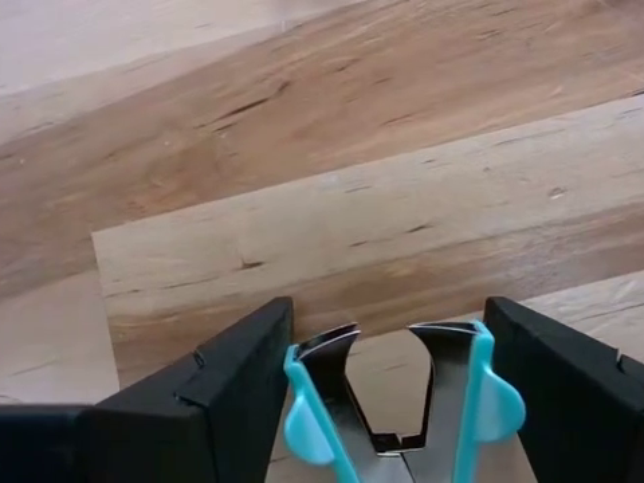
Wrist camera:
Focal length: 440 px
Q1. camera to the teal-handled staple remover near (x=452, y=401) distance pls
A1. Roughly 3.2 in

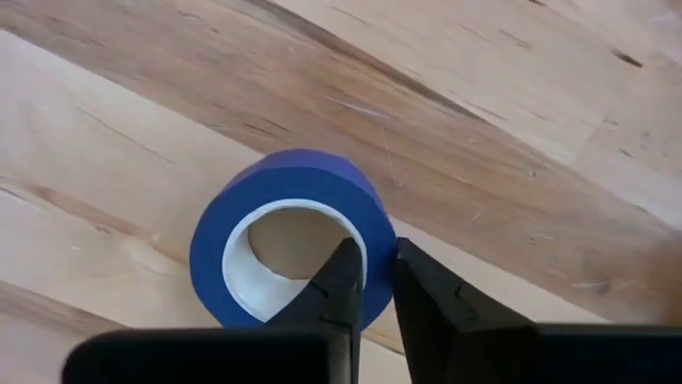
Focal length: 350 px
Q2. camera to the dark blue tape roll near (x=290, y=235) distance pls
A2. Roughly 5.0 in

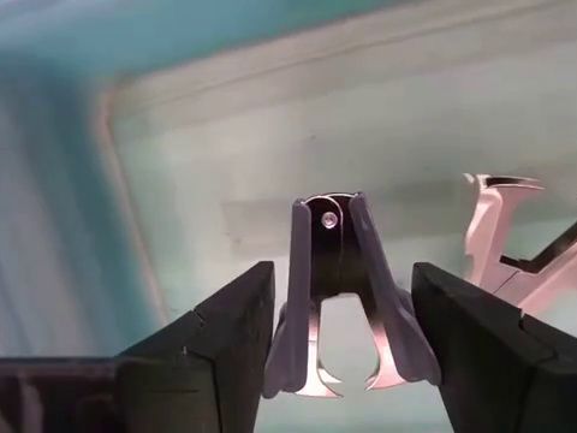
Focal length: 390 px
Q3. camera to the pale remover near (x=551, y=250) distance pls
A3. Roughly 4.7 in

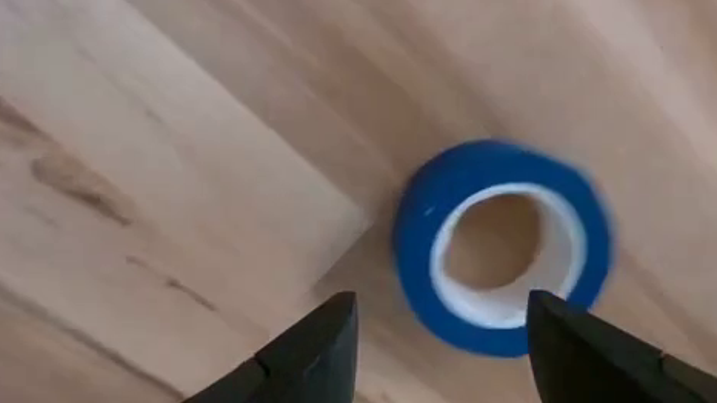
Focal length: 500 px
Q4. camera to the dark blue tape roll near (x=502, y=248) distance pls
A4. Roughly 6.4 in

